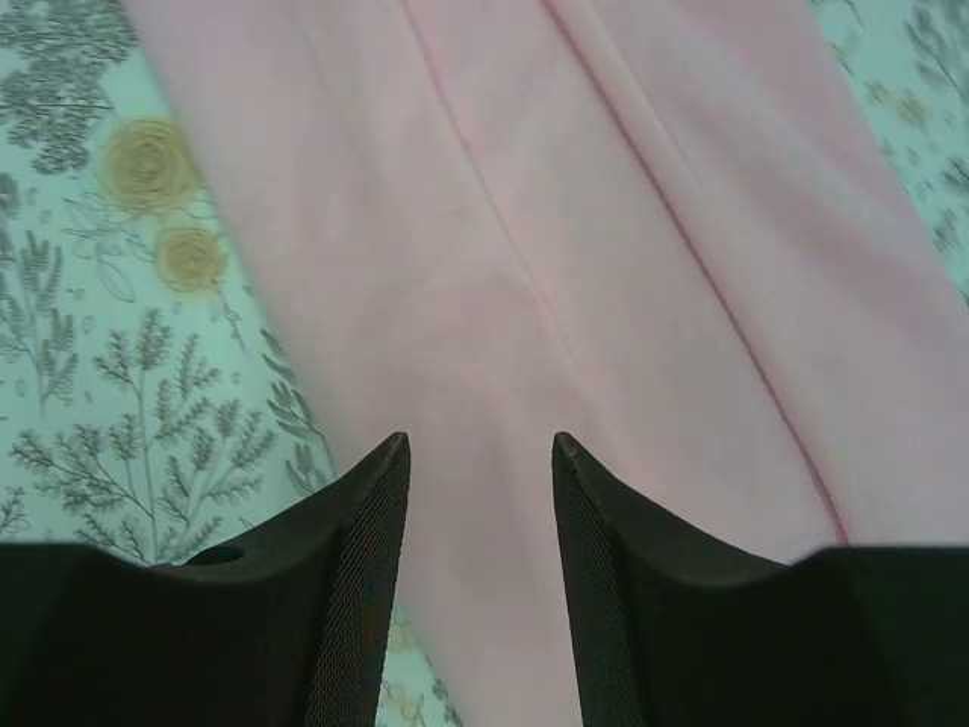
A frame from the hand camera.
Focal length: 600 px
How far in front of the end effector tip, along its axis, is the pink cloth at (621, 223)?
Approximately 122 millimetres.
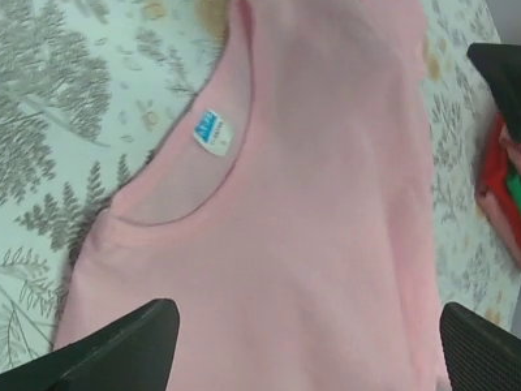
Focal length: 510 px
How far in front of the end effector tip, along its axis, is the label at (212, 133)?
Approximately 200 millimetres.
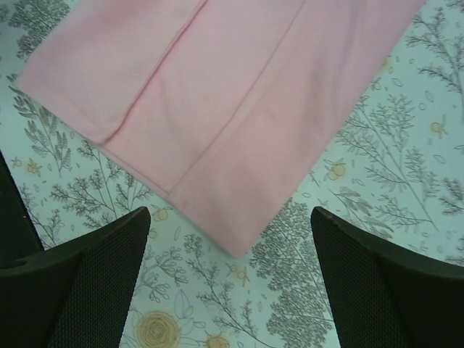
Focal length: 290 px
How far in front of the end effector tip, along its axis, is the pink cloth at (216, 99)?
Approximately 143 millimetres.
